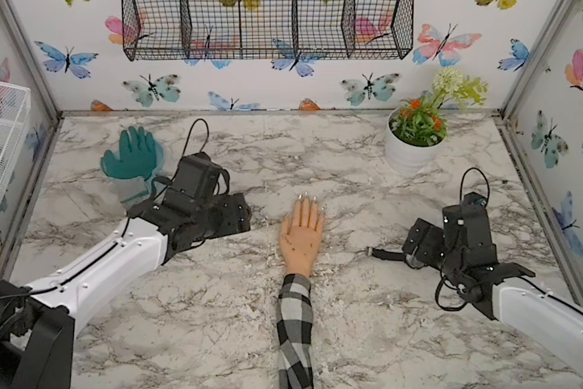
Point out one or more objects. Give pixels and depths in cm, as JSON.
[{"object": "potted plant white pot", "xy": [417, 127], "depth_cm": 99.8}, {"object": "green rubber glove", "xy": [140, 155], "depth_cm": 113.9}]
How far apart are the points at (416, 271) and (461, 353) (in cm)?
16.4
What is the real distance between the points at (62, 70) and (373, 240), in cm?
83.2
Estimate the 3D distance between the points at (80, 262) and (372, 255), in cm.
63.0
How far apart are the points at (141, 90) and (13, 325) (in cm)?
82.2
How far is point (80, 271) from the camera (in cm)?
50.6
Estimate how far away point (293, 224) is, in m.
1.008
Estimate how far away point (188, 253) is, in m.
0.985
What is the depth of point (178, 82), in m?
1.210
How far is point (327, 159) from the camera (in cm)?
114.9
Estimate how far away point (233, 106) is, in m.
1.265
